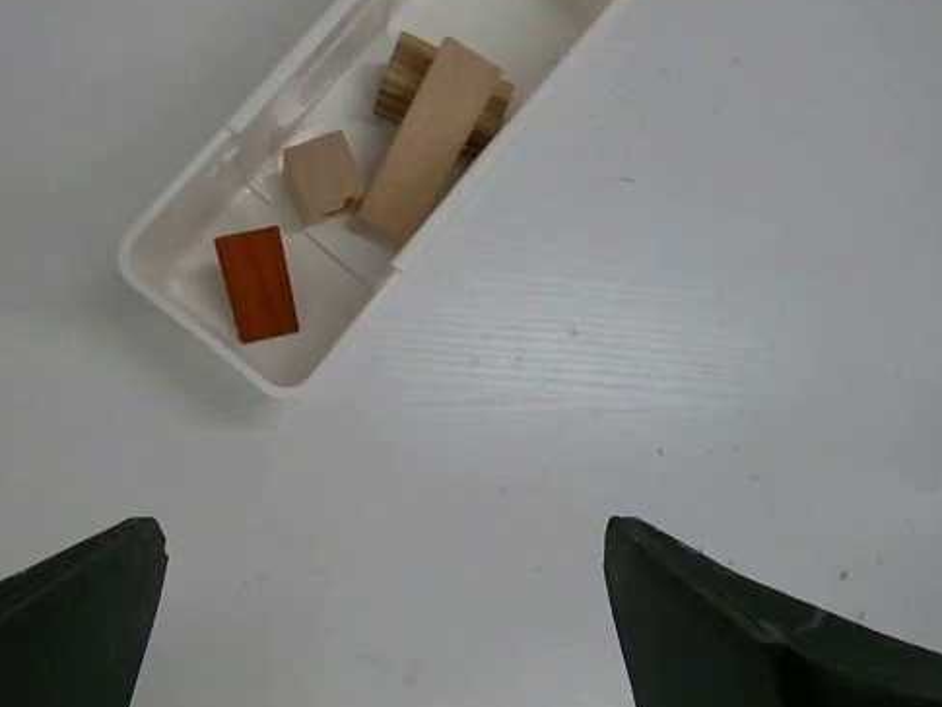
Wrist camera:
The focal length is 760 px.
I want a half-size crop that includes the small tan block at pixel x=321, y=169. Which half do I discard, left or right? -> right
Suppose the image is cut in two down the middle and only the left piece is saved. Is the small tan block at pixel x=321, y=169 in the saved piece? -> yes
